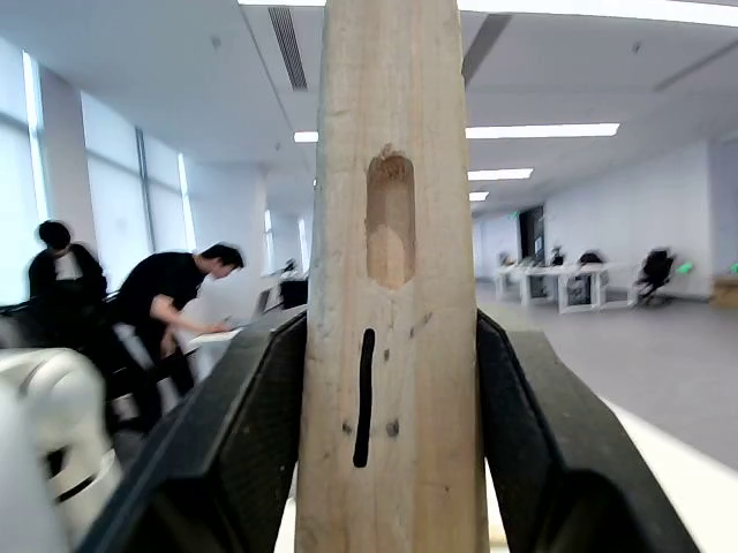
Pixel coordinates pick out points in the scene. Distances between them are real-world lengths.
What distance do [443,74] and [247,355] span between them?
83 millimetres

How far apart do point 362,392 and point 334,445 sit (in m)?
0.01

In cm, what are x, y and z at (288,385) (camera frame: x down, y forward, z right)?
(1.9, 7.3, -1.9)

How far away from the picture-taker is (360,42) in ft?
0.30

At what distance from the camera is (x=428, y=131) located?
8.6 cm

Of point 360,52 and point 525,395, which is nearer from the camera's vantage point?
point 525,395

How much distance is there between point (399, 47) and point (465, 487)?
105 mm

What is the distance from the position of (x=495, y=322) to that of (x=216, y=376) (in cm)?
5.6

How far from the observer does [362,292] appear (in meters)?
0.08

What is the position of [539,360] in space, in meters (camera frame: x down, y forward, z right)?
(0.012, 0.064, 0.029)

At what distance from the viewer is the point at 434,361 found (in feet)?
0.24

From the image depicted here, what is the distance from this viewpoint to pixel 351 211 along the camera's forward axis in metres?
0.08

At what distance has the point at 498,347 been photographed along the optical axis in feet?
0.23

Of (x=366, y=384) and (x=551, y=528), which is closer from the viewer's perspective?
(x=551, y=528)

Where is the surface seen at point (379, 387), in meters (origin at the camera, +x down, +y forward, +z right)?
(0.020, 0.073, 0.000)

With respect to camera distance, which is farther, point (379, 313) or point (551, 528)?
point (379, 313)

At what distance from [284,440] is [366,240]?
0.151ft

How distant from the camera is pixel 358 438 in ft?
0.24

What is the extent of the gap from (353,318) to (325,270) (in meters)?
0.01

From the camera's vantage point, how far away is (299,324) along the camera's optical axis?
8.0 cm

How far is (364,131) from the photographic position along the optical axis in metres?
0.09
